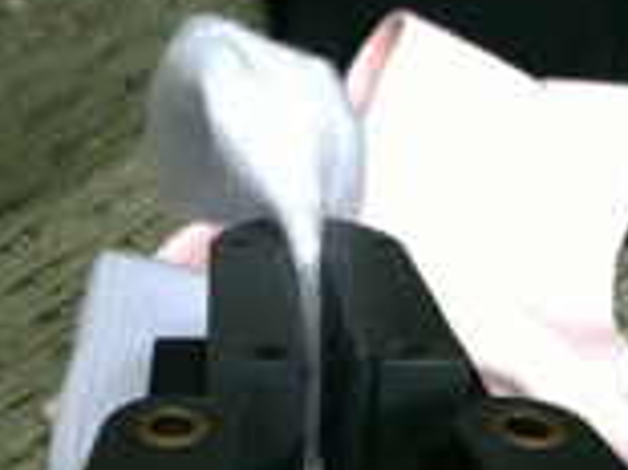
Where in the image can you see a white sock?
(253, 131)

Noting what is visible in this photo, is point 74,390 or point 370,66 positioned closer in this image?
point 74,390

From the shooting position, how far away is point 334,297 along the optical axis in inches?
3.85

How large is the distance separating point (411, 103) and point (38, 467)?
13.1cm

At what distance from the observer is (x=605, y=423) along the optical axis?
7.64 inches

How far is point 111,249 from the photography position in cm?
22.5

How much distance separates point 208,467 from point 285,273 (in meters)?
0.034

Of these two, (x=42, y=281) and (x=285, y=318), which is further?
(x=42, y=281)

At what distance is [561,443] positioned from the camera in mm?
76

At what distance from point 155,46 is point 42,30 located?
3.1cm

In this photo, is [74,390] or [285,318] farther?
[74,390]

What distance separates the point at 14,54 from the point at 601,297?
0.167m

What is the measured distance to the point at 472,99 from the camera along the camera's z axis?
0.235m

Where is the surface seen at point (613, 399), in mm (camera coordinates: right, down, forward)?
(65, 36, 197)

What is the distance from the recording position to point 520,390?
0.657ft

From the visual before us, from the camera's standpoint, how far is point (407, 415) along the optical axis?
8.3cm

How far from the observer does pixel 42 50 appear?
0.235m

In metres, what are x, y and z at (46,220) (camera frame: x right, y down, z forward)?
(-0.069, -0.004, 0.223)
